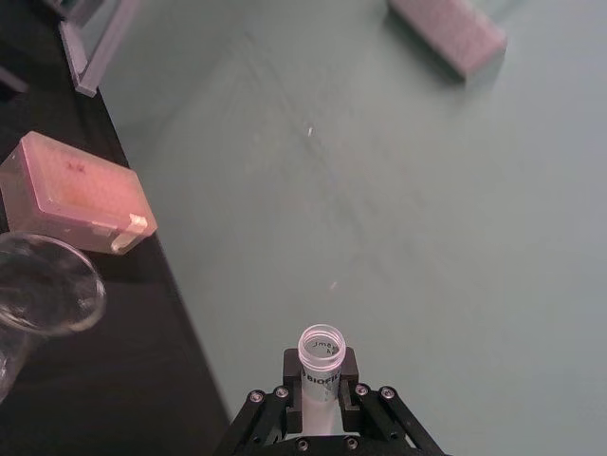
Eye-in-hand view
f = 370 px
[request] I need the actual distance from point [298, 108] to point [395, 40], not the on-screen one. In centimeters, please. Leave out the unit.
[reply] 24.5
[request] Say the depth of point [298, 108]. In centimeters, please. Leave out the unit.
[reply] 84.1
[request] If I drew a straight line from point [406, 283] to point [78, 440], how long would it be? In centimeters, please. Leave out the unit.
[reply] 54.9
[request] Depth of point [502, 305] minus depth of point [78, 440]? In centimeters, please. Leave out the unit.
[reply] 34.6
